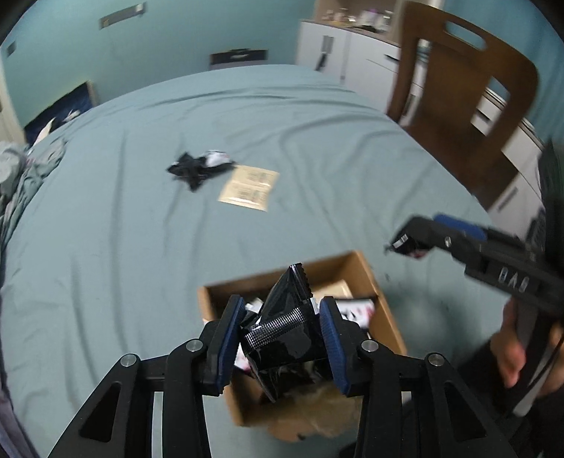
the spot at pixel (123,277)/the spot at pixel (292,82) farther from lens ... spot at pixel (292,82)
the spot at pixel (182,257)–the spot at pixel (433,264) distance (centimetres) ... 39.1
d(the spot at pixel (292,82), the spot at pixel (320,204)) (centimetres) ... 56.7
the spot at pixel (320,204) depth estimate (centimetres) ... 36.7
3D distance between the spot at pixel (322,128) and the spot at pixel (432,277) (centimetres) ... 40.1
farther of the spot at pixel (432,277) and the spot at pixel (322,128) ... spot at pixel (322,128)
